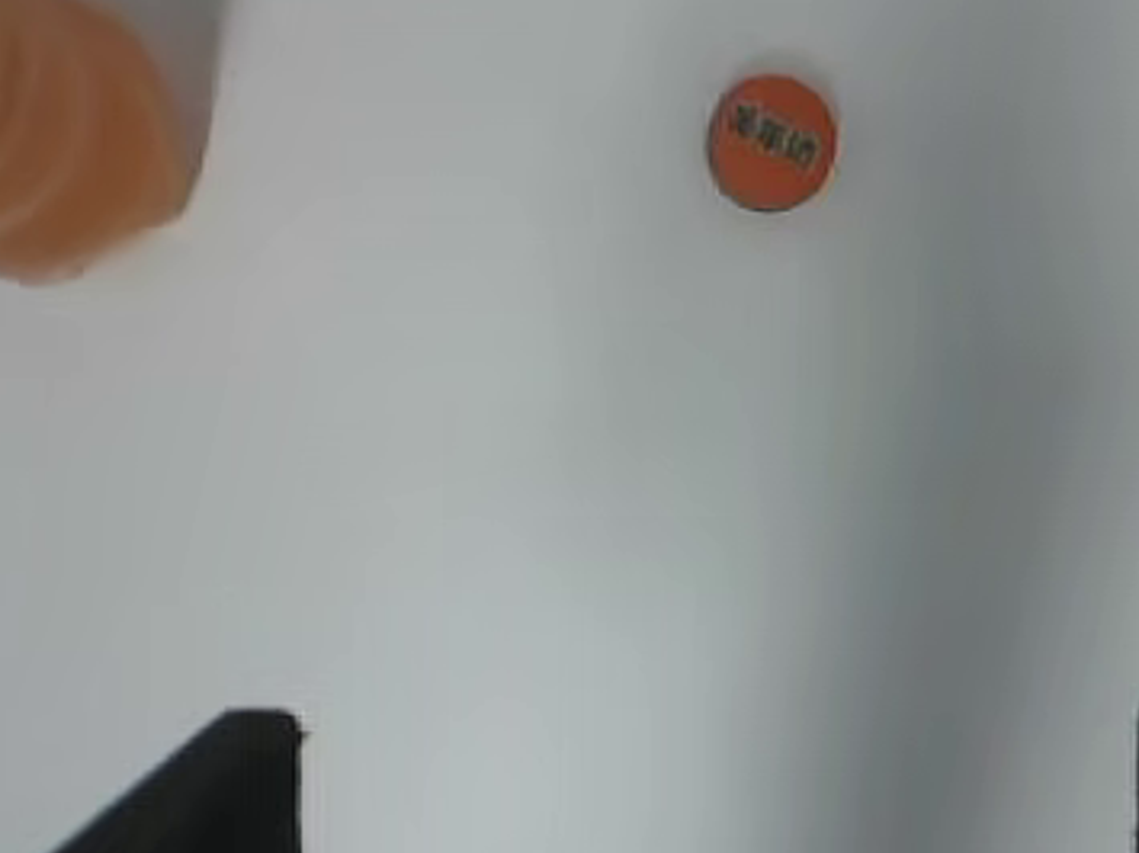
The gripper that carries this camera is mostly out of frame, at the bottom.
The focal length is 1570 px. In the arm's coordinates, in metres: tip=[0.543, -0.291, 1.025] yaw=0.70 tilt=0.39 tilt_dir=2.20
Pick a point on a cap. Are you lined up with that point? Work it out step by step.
Cap: pixel (771, 139)
Spot straight below the gripper: (681, 575)
Error right in the image ≈ 0.021 m
Error up in the image ≈ 0.098 m
Image right, in the arm's axes = (cos(yaw), sin(yaw)) = (cos(0.70), sin(0.70)) = (0.765, 0.644)
Image up, in the arm's axes = (-sin(yaw), cos(yaw)) = (-0.644, 0.765)
Move = error right * image right + error up * image up = 0.021 * (0.765, 0.644) + 0.098 * (-0.644, 0.765) = (-0.047, 0.088) m
New position = tip + move = (0.543, -0.291) + (-0.047, 0.088) = (0.496, -0.203) m
Distance to move = sqrt((-0.047)^2 + 0.088^2) = 0.100 m
Lined up (within 0.02 m)? 0.100 >= 0.02, so no
